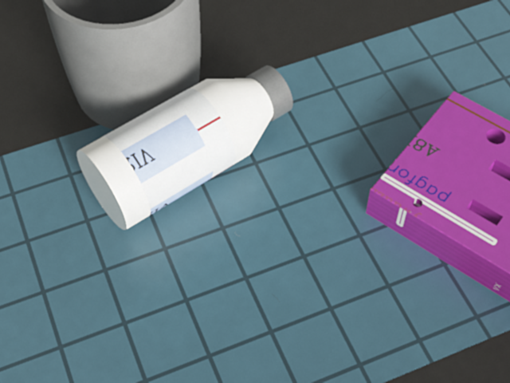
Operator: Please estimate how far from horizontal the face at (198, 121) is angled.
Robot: 20°.
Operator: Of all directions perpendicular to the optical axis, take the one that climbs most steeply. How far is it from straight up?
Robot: 56°.
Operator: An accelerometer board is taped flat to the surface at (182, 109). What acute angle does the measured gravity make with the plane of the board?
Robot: 85°.
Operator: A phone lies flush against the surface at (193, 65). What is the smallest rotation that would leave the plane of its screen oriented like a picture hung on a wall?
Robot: 3°.
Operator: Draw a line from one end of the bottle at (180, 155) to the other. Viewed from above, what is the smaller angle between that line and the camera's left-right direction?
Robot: 37°.
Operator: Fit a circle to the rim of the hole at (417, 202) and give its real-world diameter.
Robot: 0.006 meters.
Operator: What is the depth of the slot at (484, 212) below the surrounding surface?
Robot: 0.008 meters.
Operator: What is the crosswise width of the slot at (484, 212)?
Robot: 0.007 meters.
